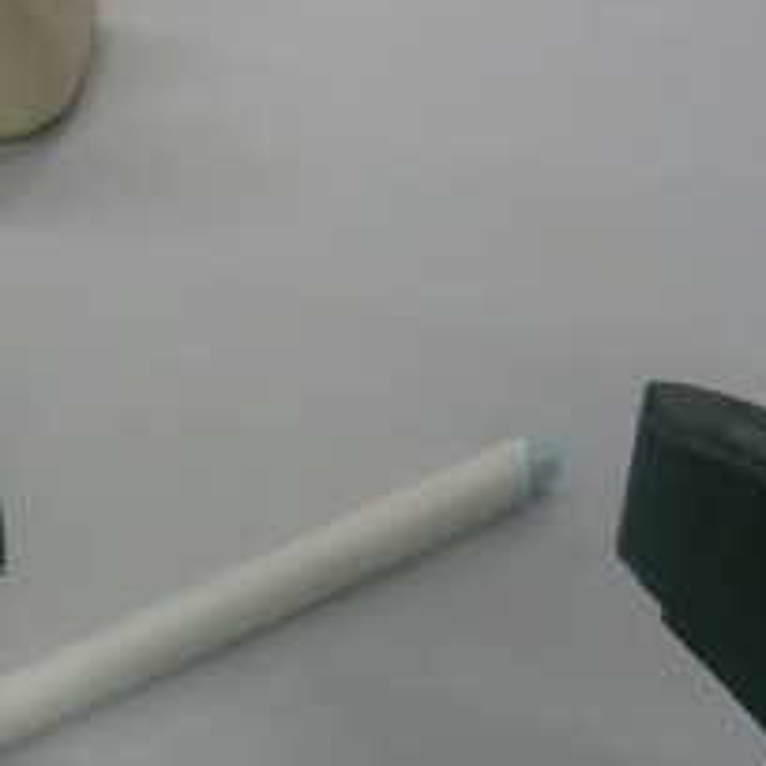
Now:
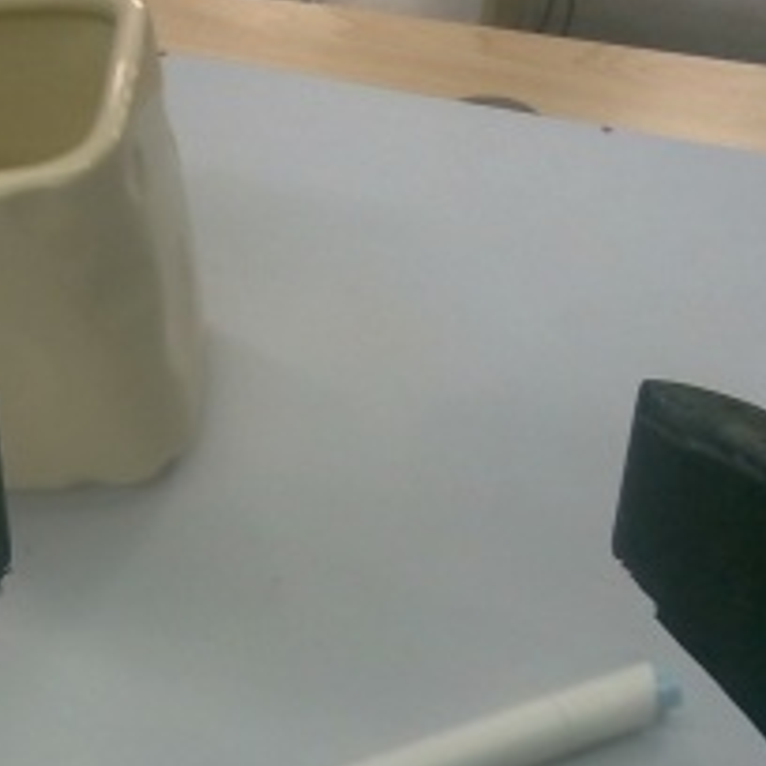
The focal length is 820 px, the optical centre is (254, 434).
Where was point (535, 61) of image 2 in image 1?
out of view
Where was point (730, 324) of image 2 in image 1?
[601, 103]
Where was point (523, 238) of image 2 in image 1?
[381, 53]
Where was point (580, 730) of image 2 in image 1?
[450, 515]
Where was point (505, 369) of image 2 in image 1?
[364, 181]
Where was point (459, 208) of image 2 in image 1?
[313, 35]
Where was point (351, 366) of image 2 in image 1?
[201, 202]
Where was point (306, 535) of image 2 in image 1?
[157, 372]
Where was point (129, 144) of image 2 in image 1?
out of view
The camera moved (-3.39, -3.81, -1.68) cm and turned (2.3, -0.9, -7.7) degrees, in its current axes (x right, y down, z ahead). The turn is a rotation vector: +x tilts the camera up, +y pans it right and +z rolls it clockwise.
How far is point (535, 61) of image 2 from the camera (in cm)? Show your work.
Same point in image 1: out of view, so can't triangulate
Depth ≈ 39.7 cm
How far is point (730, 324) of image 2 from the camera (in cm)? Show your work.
Same point in image 1: (601, 103)
Lens distortion: small
Without the rotation = (601, 103) rotated by (-2.3, 0.9, 7.7) degrees = (650, 188)
Parallax in y = 188 - 324 = -136 px
Pixels from centre = 188 - 434 = -246 px
Depth = (focal length × move down - pixels from centre × move ahead) / parallax = (820 × (-3.81) - (-246) × (-1.68)) / (-136) = (-3124.2 - 413.28) / (-136) = -3537.48 / (-136) = 26.0 cm
